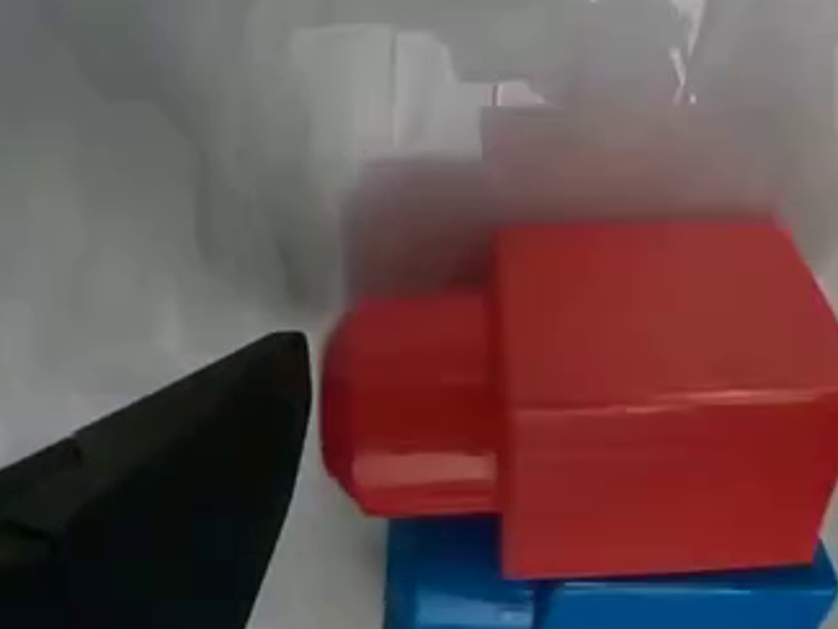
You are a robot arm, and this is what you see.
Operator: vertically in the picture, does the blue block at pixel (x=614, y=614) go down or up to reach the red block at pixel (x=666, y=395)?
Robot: Up
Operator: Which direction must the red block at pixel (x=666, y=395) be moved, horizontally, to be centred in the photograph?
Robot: Left
